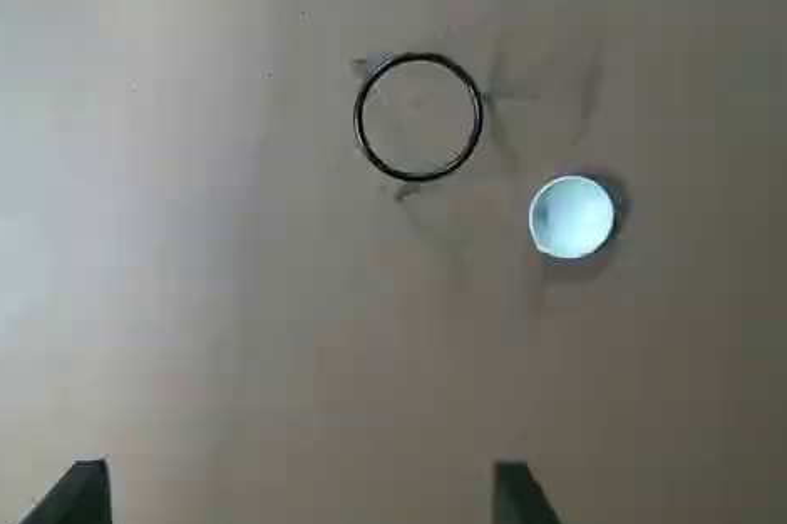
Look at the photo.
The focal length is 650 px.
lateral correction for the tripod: right: 70 millimeters
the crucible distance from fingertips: 430 millimeters
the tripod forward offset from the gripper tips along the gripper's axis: 392 millimeters
